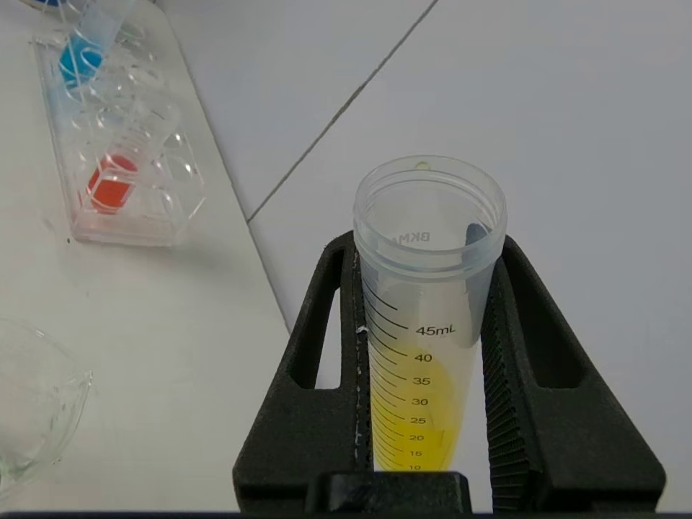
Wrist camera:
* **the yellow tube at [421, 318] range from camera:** 106 millimeters
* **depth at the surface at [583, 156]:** 293 millimeters
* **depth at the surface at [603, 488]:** 63 millimeters
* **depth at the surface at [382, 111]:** 412 millimeters
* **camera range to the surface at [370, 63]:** 424 millimeters
